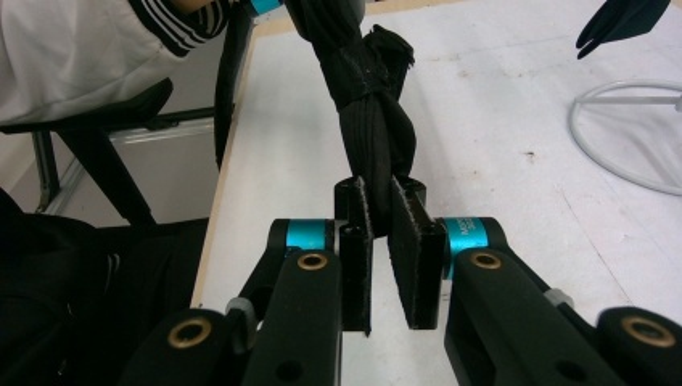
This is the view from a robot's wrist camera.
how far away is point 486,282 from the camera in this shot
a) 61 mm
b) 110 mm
a
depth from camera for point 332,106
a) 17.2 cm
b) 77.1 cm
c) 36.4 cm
c
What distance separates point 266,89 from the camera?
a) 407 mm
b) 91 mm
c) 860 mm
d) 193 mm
a
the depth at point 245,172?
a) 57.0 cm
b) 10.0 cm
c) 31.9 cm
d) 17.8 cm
c
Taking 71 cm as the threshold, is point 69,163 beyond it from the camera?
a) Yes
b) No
a
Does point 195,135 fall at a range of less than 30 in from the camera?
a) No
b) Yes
a
